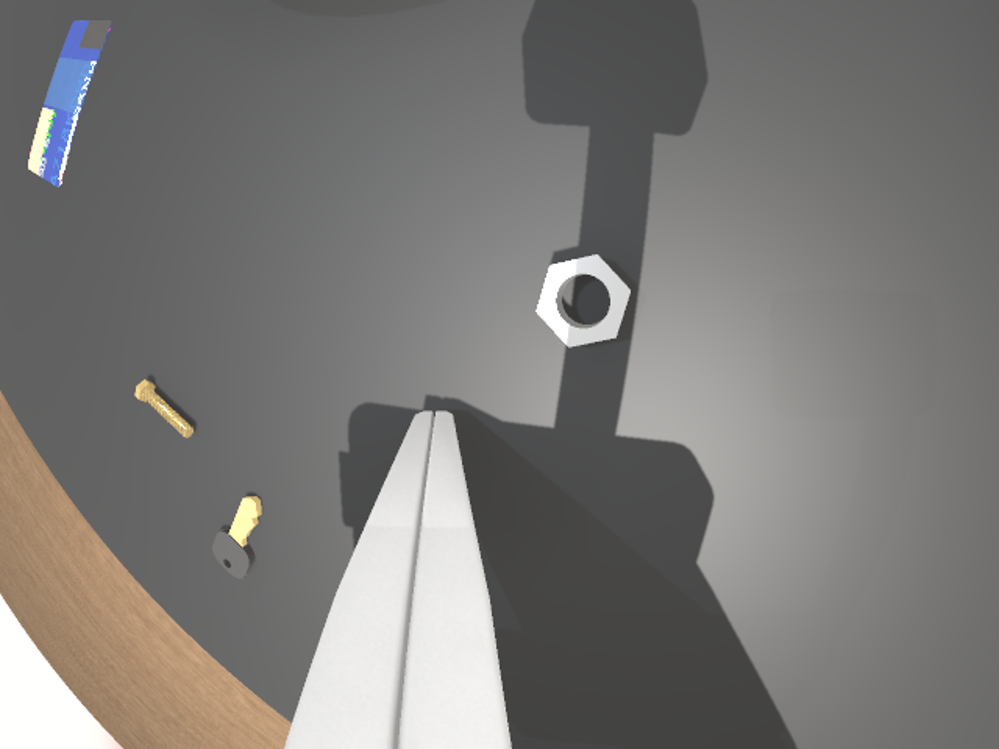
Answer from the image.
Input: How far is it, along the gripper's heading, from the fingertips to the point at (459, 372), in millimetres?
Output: 9 millimetres
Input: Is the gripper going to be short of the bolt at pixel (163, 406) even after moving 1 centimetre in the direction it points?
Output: yes
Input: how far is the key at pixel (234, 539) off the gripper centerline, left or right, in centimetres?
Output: left: 8.2 centimetres
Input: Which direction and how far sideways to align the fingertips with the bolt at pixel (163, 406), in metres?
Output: left: 0.110 metres
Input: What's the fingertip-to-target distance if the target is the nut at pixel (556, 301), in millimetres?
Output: 44 millimetres
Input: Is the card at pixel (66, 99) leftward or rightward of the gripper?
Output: left
